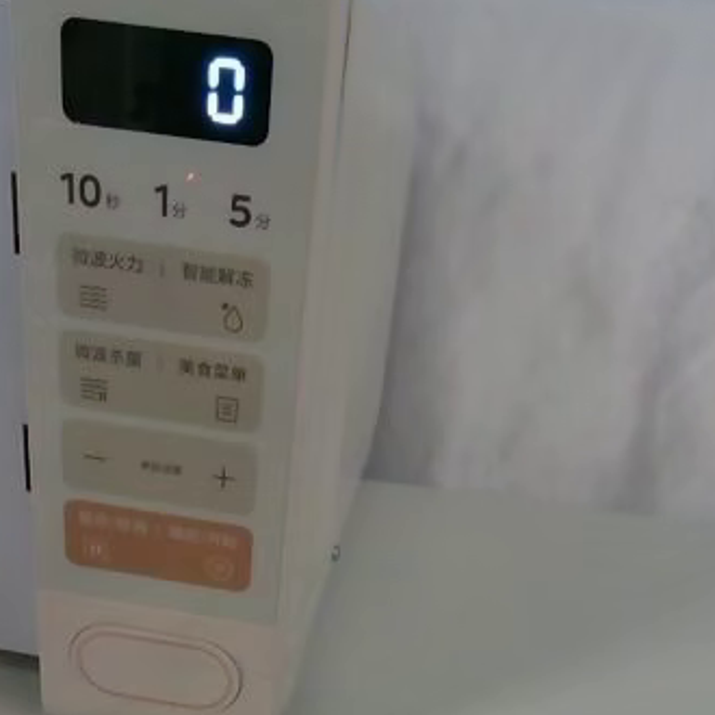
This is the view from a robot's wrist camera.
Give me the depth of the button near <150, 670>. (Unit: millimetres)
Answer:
roughly 280 mm
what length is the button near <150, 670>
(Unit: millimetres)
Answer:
roughly 57 mm
